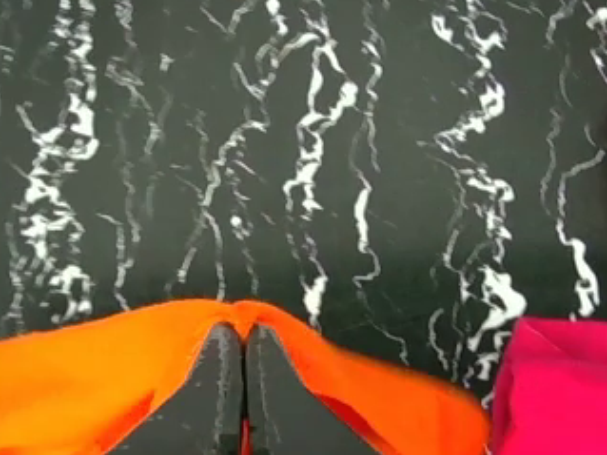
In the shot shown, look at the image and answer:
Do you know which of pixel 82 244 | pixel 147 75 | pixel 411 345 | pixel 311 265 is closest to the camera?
pixel 411 345

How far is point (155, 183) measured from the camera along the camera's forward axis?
579mm

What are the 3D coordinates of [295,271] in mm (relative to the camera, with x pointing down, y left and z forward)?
(31, 6, 531)

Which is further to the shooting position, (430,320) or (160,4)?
(160,4)

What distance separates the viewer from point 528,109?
0.547 metres

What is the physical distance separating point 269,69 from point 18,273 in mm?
256

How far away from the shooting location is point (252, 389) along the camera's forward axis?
11.0 cm

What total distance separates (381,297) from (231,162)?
15.8 cm

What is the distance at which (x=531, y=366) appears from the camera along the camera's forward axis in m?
0.401

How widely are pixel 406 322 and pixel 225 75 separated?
0.250 m

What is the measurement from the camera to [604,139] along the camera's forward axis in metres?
0.528

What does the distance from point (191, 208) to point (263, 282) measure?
0.085 metres

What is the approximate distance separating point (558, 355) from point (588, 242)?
0.317ft

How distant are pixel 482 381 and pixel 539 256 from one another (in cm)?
9.3

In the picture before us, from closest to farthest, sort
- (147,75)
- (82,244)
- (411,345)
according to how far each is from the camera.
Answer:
(411,345)
(82,244)
(147,75)

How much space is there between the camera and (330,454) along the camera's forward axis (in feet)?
0.276

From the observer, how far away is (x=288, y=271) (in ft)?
1.746

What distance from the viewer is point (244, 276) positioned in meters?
0.537

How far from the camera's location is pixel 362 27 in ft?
1.963

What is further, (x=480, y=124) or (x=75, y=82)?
(x=75, y=82)

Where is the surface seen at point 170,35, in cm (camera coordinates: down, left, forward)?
(-16.3, 11.4, 63.0)

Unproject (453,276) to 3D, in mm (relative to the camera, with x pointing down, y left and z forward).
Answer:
(34, -101, 510)
